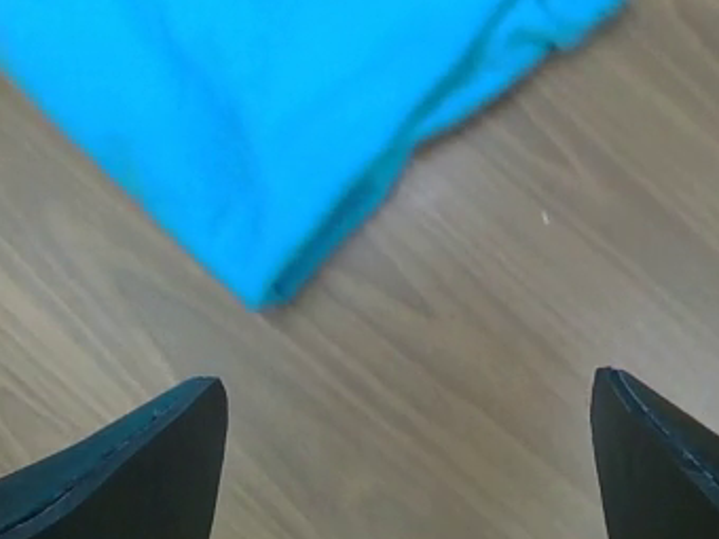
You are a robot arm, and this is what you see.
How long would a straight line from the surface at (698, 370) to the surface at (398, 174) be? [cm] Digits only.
12.7
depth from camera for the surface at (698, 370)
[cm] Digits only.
28.1
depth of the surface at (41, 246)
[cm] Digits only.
33.2
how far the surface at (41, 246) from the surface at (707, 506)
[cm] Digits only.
29.5
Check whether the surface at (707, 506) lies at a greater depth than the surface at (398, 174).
no
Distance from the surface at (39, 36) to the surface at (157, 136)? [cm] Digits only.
5.5
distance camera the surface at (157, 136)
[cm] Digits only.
30.6
